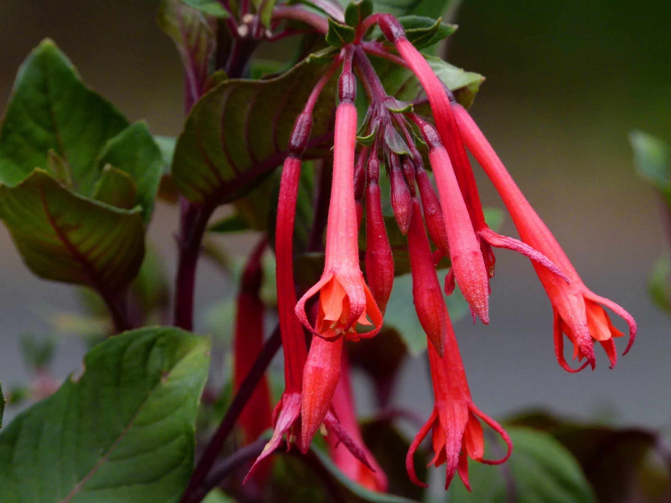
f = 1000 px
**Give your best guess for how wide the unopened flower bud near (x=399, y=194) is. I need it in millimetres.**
3

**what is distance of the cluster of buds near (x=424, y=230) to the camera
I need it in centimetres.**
17.9

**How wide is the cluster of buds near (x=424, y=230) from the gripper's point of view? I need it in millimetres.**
60

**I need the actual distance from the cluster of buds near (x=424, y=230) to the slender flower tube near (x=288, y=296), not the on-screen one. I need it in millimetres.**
27

